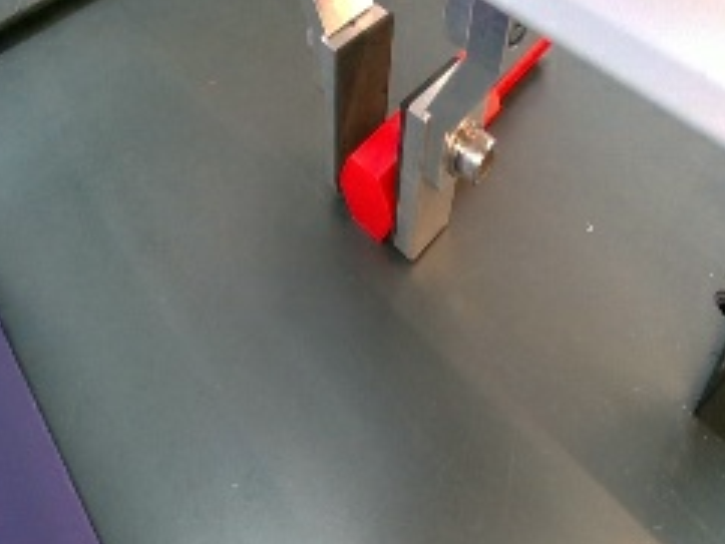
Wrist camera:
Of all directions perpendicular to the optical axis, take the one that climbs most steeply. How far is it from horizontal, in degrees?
roughly 39°

